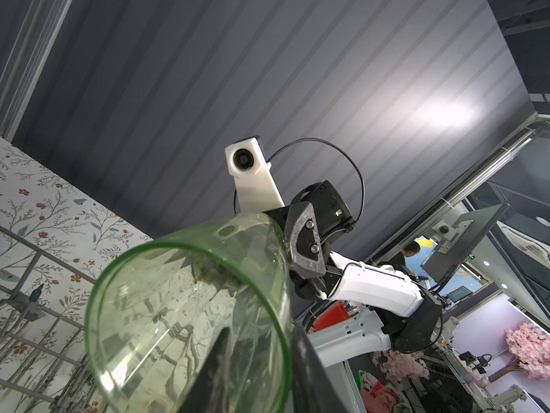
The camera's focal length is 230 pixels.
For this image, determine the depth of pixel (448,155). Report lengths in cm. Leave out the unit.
68.5
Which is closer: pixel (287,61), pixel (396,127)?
pixel (287,61)
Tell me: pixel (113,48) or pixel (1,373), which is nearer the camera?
pixel (1,373)
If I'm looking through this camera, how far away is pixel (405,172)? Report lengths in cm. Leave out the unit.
69.0
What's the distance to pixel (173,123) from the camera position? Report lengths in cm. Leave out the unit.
56.0
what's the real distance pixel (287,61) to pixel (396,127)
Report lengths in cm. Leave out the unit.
32.7
